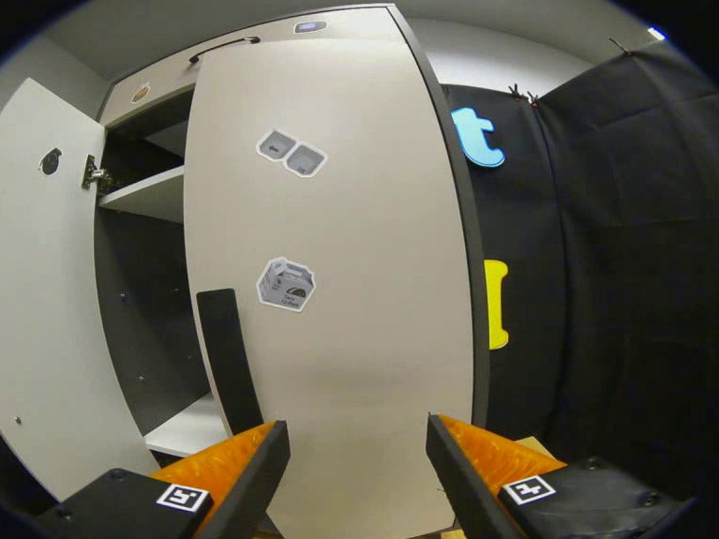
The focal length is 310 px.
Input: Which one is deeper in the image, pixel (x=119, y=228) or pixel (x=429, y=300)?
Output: pixel (x=119, y=228)
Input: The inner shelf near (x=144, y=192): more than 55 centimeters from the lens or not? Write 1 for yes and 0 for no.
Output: 0
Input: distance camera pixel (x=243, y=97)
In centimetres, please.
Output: 26.6
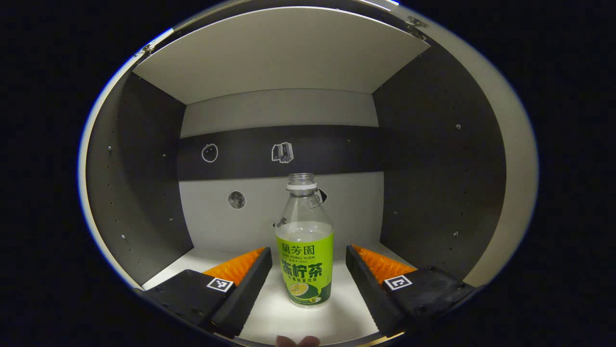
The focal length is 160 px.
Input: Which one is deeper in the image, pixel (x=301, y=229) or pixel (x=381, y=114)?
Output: pixel (x=381, y=114)
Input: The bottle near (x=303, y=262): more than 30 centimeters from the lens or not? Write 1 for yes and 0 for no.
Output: 0
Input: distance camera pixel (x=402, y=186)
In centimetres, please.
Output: 25.9
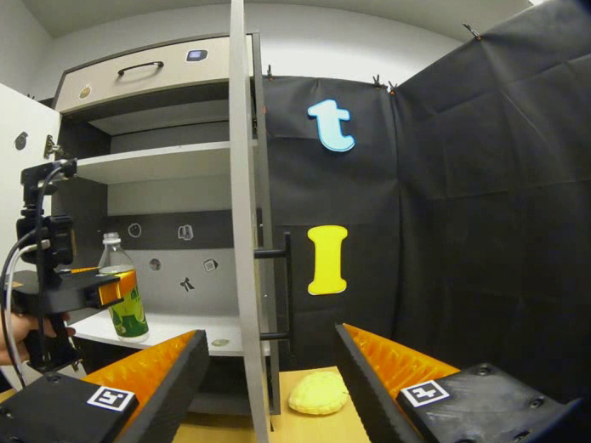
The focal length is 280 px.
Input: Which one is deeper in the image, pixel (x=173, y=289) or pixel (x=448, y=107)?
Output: pixel (x=448, y=107)
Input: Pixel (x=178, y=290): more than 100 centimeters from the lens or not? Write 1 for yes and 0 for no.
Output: 0
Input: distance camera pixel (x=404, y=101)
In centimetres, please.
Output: 113.0
